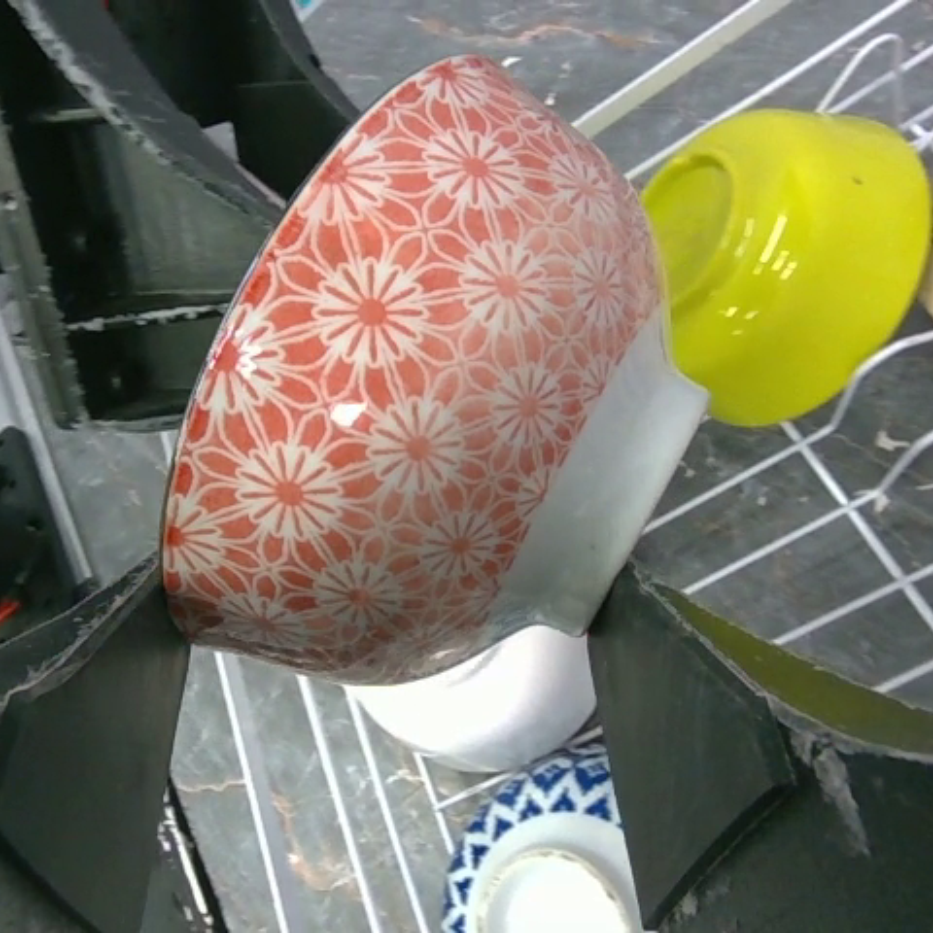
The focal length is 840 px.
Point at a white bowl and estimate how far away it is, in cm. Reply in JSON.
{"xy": [486, 714], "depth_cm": 29.0}
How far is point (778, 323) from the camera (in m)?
0.26
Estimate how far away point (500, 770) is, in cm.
31.5
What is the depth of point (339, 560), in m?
0.11
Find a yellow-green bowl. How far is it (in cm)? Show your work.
Location: (790, 199)
Endpoints: (770, 108), (826, 399)
Apparent span = √((826 - 770)² + (399 - 108)²) = 296 px
Actual span ≈ 9.6 cm
Depth = focal length × actual span / apparent span = 840 × 9.6 / 296 = 27.2 cm
